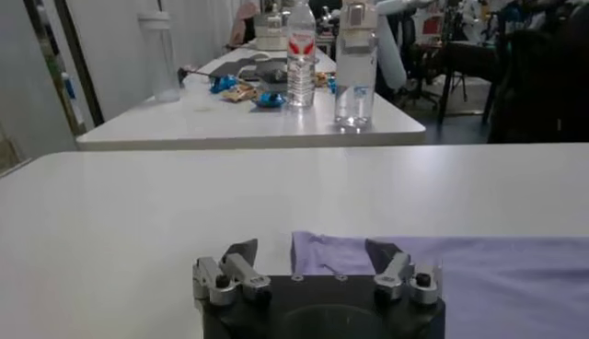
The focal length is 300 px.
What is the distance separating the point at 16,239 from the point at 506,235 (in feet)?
1.408

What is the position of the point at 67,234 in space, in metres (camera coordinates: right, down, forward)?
(-0.203, 0.054, 0.269)

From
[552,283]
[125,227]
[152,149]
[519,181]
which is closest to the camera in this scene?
[552,283]

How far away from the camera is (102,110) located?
1726mm

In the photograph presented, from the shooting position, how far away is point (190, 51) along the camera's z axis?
3248 millimetres

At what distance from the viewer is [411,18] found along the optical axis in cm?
345.7

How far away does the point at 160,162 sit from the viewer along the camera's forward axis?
1.327 feet

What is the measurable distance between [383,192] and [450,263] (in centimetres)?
11.1

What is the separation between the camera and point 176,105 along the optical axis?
70.0 cm

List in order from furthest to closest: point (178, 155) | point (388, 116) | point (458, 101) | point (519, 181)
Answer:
point (458, 101), point (388, 116), point (178, 155), point (519, 181)

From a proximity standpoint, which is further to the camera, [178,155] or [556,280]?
[178,155]

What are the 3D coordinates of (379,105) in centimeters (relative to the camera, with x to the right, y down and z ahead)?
(18.5, -15.0, 66.0)

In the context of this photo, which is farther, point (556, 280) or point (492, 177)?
point (492, 177)

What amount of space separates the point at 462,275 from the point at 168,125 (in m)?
0.515

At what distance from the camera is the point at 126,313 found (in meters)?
0.196

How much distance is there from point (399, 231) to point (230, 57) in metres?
1.571

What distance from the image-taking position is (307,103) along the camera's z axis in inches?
25.54

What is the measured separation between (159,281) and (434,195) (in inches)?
10.71

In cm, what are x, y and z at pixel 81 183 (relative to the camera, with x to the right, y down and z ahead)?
(-25.1, 1.1, 35.3)

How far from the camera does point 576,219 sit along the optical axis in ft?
0.915

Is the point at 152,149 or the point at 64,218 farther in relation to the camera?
the point at 152,149

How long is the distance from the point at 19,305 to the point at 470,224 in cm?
35.6

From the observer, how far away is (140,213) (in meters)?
0.298
